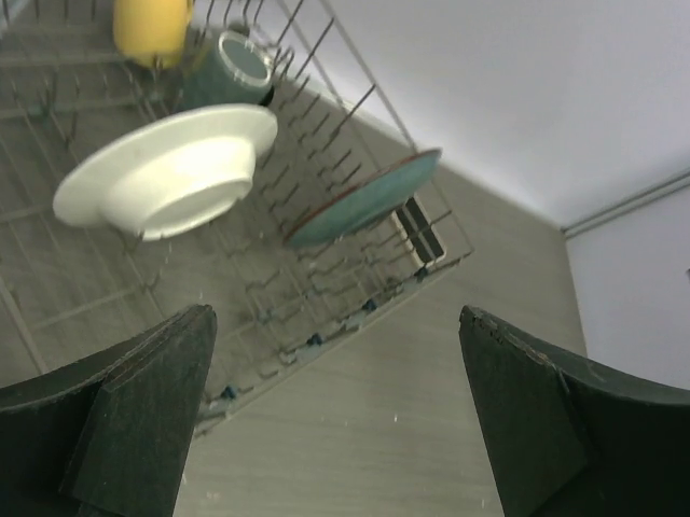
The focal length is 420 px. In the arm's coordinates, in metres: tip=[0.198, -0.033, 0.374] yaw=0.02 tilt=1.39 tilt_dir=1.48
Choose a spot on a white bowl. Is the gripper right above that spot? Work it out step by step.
White bowl: at (166, 178)
Where the gripper would land: (149, 422)
Gap right in the image ≈ -0.051 m, ignoring height (the point only appears right of the landing spot because of the viewpoint)
Gap up in the image ≈ 0.156 m
Image right, in the arm's axes = (cos(yaw), sin(yaw)) = (cos(0.02), sin(0.02)) = (1.000, 0.020)
Image up, in the arm's axes = (-sin(yaw), cos(yaw)) = (-0.020, 1.000)
Move = gap right · image right + gap up · image up = -0.051 · (1.000, 0.020) + 0.156 · (-0.020, 1.000) = (-0.054, 0.155) m
Goal = tip + move = (0.198, -0.033) + (-0.054, 0.155) = (0.144, 0.122) m
Length of the move = √((-0.054)² + 0.155²) = 0.164 m
Lined up (within 0.02 m)? 0.164 ≥ 0.02, so no
